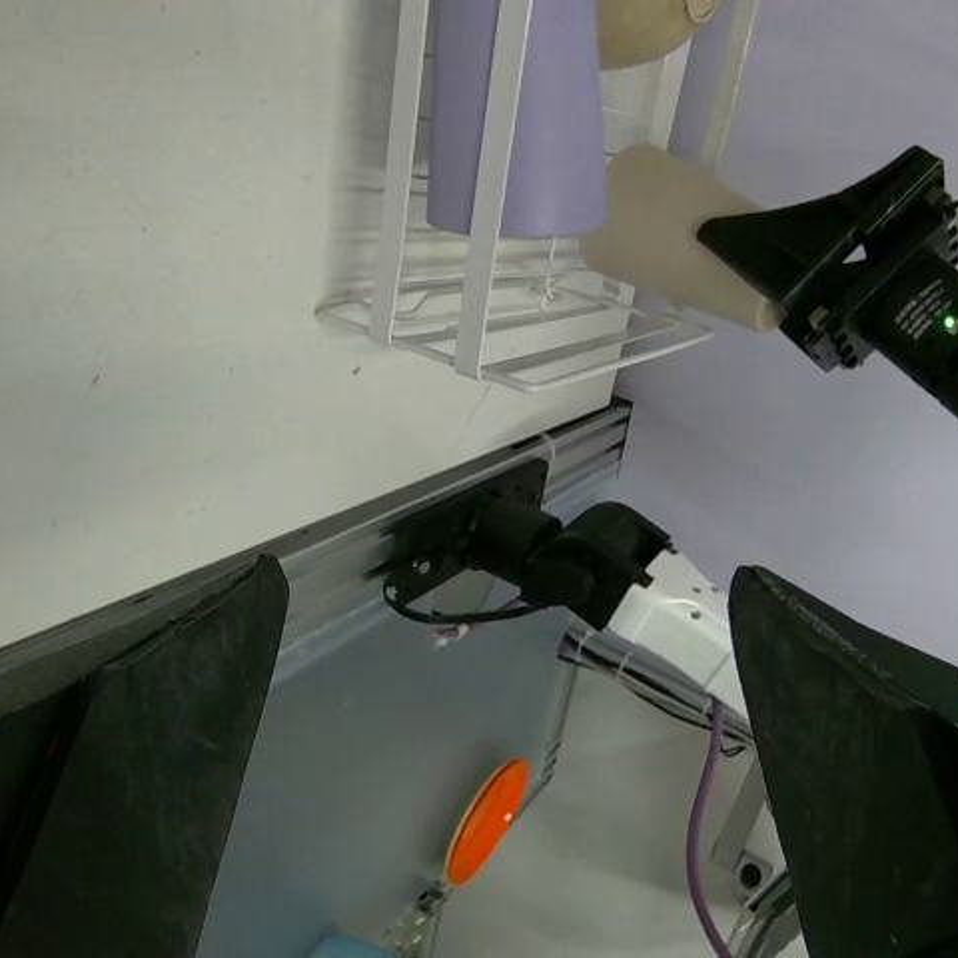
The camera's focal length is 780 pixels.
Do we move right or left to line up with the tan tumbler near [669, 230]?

right

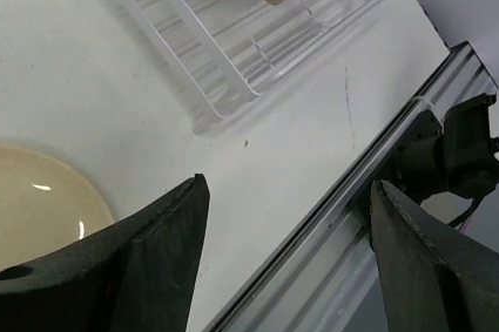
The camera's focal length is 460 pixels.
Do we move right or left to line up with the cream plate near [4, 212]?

left

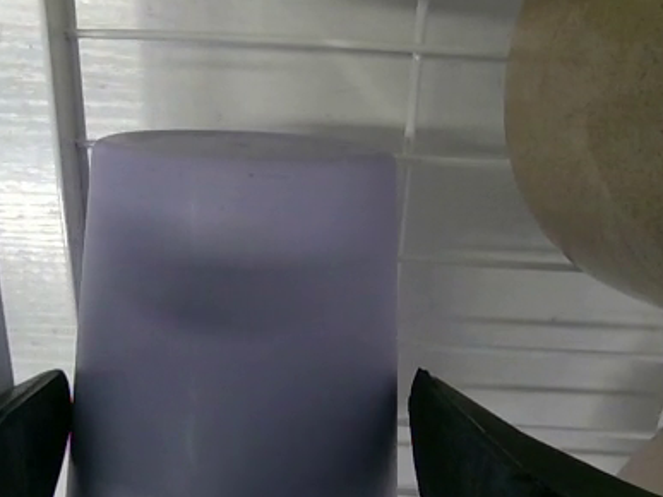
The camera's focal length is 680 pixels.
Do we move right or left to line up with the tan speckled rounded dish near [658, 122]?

right

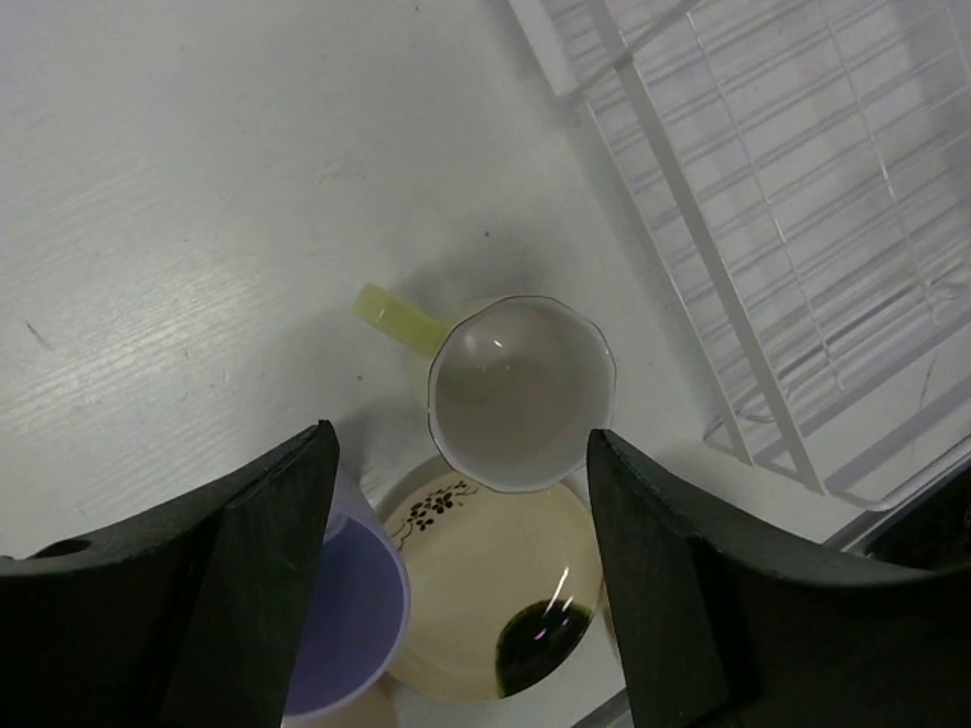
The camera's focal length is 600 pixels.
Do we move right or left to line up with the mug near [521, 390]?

right

